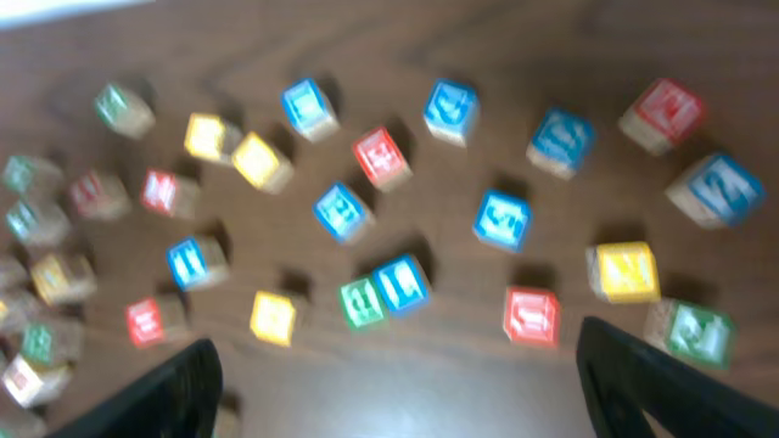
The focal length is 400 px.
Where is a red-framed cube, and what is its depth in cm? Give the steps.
Location: (531, 312)
Edge pixels: (503, 314), (559, 319)
Span in the image = sqrt((559 - 503)**2 + (319 - 314)**2) = 56 px
Actual span ~ 3.5 cm
Distance = focal length * actual span / span in the image = 400 * 3.5 / 56 = 25.0 cm
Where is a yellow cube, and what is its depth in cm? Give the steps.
Location: (274, 312)
Edge pixels: (268, 341), (278, 296)
Span in the image = sqrt((278 - 268)**2 + (341 - 296)**2) = 46 px
Actual span ~ 3.5 cm
Distance = focal length * actual span / span in the image = 400 * 3.5 / 46 = 30.4 cm
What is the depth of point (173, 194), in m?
0.334
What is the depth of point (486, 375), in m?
0.288
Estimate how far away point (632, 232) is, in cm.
27.5
